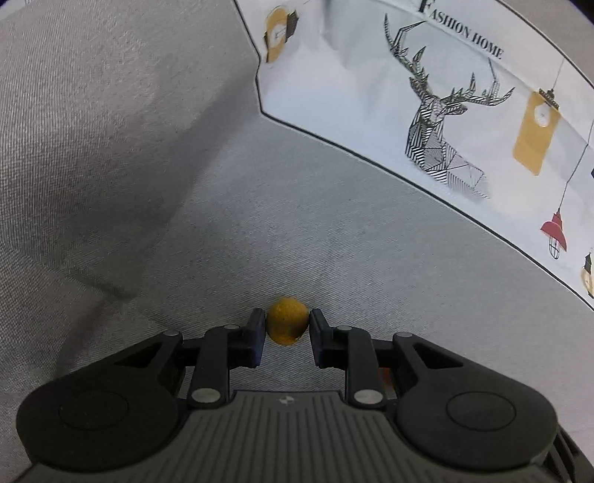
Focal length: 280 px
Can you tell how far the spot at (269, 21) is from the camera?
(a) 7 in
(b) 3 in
a
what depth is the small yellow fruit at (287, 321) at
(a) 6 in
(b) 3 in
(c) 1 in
a
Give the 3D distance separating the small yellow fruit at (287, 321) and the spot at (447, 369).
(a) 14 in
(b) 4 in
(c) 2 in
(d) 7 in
b
